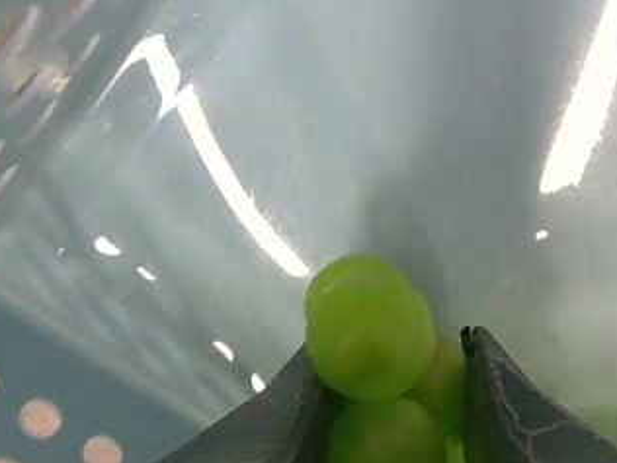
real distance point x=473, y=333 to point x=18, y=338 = 10cm
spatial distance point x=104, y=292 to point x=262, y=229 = 4cm
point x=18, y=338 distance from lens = 17cm
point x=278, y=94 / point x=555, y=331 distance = 8cm
